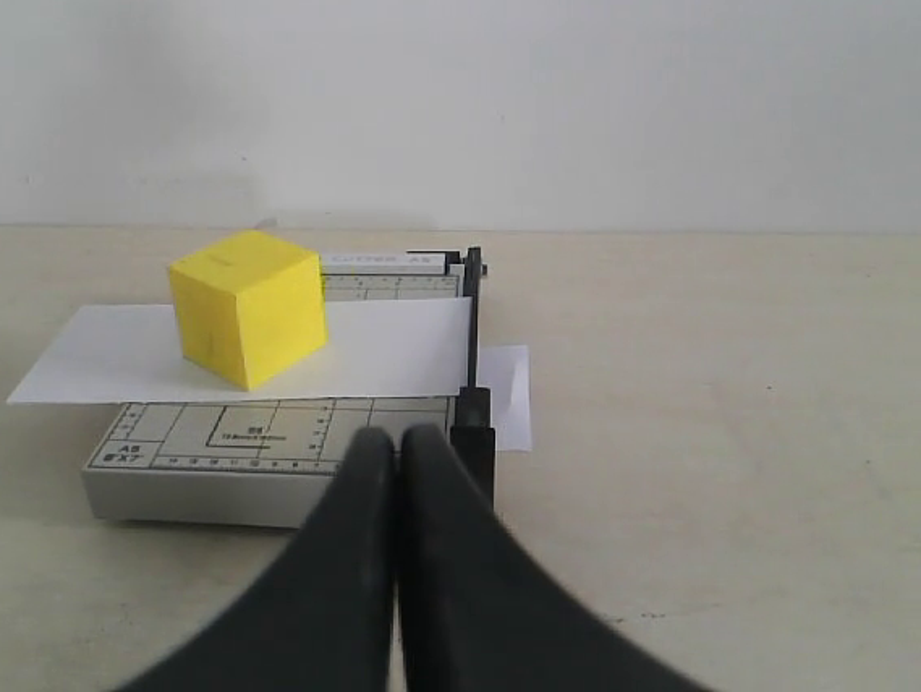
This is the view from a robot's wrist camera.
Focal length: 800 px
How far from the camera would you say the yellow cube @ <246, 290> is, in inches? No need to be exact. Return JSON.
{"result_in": 16}

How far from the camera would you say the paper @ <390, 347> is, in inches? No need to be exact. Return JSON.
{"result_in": 18}

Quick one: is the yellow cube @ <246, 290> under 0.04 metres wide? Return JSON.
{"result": false}

